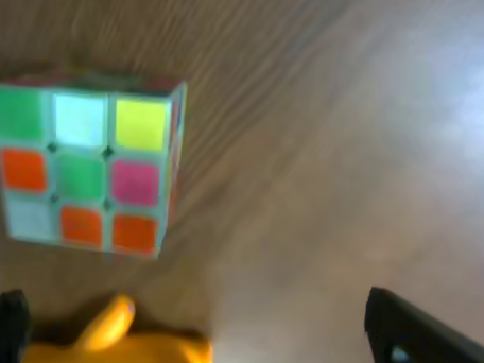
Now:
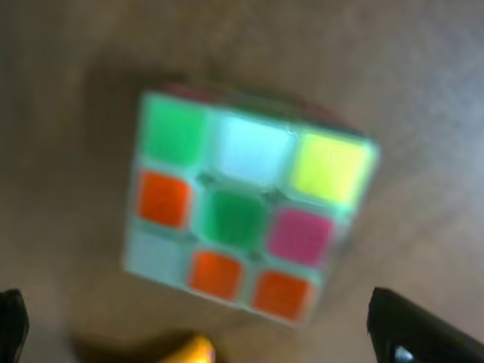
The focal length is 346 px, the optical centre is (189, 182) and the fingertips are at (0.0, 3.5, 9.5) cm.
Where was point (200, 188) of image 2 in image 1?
[50, 156]
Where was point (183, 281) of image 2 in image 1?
[56, 237]
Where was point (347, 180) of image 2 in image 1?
[159, 132]
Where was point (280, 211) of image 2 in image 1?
[113, 165]
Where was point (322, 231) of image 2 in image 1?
[151, 176]
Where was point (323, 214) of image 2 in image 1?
[148, 162]
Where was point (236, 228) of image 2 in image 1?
[84, 184]
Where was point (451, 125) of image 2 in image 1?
[276, 80]
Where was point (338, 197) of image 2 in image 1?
[156, 147]
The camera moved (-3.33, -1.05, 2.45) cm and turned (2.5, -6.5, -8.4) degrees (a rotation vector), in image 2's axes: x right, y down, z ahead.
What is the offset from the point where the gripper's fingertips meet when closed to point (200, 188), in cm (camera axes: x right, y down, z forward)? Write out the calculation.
Same point in image 1: (50, 156)
Lens distortion: small
With the camera's turn undone = (50, 156) rotated by (-2.5, 6.5, 8.4) degrees = (98, 155)
Parallax in x = 98 - 200 = -102 px
Pixels from centre = 98 - 189 = -91 px
Depth = (focal length * move right - pixels from centre * move ahead) / parallax = (346 * (-3.33) - (-91) * 2.45) / (-102) = (-1152.18 - (-222.95)) / (-102) = -929.23 / (-102) = 9.1 cm
Right of the camera = (x - centre x) * depth / focal length = (200 - 189) * 9.1 / 346 = 0.3 cm
Down from the camera = (y - centre y) * depth / focal length = (188 - 182) * 9.1 / 346 = 0.2 cm
Offset = (right, down, depth) - fingertips = (0.3, 0.2, 9.1) - (0.0, 3.5, 9.5) = (0.3, -3.3, -0.4) cm
Between the fingers? no
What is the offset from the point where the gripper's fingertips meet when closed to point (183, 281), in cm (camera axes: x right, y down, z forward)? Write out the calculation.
Same point in image 1: (56, 237)
Lens distortion: small
With the camera's turn undone = (56, 237) rotated by (-2.5, 6.5, 8.4) degrees = (91, 234)
Parallax in x = 91 - 183 = -92 px
Pixels from centre = 91 - 189 = -98 px
Depth = (focal length * move right - pixels from centre * move ahead) / parallax = (346 * (-3.33) - (-98) * 2.45) / (-92) = (-1152.18 - (-240.1)) / (-92) = -912.08 / (-92) = 9.9 cm
Right of the camera = (x - centre x) * depth / focal length = (183 - 189) * 9.9 / 346 = -0.2 cm
Down from the camera = (y - centre y) * depth / focal length = (281 - 182) * 9.9 / 346 = 2.8 cm
Offset = (right, down, depth) - fingertips = (-0.2, 2.8, 9.9) - (0.0, 3.5, 9.5) = (-0.2, -0.7, 0.4) cm
Between the fingers? maybe
